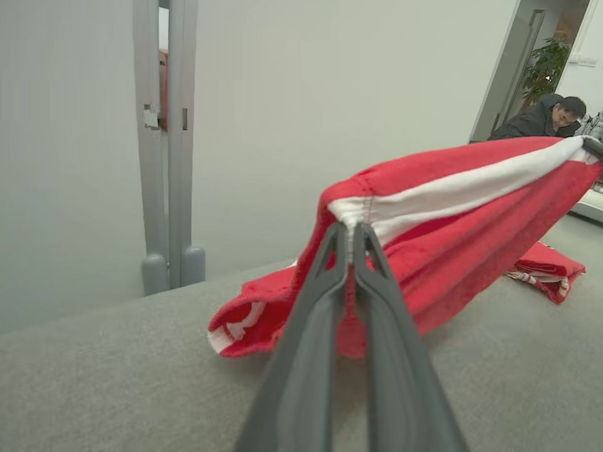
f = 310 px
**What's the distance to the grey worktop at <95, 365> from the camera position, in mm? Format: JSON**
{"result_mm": 245}

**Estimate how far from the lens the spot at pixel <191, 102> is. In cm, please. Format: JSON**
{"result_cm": 51.1}

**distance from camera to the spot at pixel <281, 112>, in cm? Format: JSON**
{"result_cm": 59.8}

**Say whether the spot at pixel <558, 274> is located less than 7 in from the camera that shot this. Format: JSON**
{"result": false}

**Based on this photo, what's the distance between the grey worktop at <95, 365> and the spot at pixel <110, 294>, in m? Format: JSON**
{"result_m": 0.392}

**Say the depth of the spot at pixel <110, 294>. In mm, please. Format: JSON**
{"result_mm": 589}

